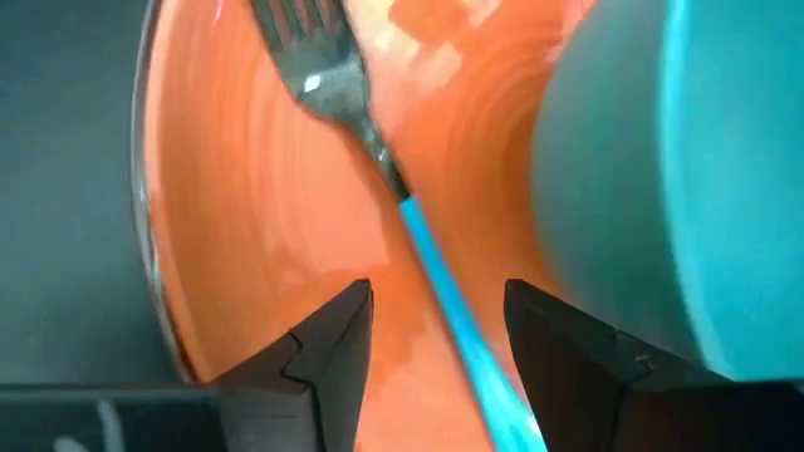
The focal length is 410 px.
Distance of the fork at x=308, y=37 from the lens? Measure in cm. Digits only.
11.7
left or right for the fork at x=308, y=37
left
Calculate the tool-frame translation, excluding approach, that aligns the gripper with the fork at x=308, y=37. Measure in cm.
3.8 left, then 6.8 up
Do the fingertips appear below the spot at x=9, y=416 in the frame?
no
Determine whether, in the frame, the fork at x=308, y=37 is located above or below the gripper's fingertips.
above
